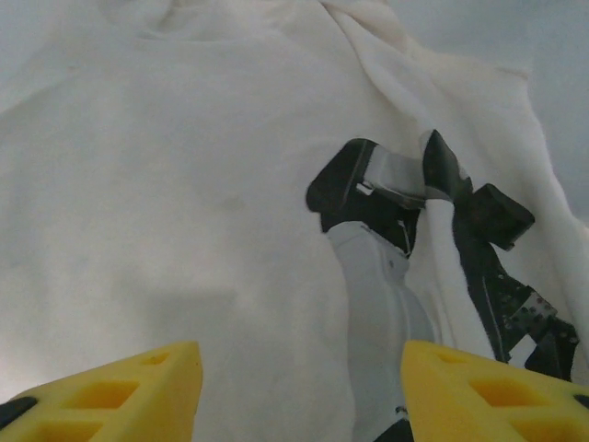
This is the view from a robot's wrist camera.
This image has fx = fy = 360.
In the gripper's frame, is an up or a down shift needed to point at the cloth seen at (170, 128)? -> up
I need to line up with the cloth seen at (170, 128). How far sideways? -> 6.6 centimetres to the left
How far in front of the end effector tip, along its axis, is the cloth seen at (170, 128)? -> 11.8 centimetres
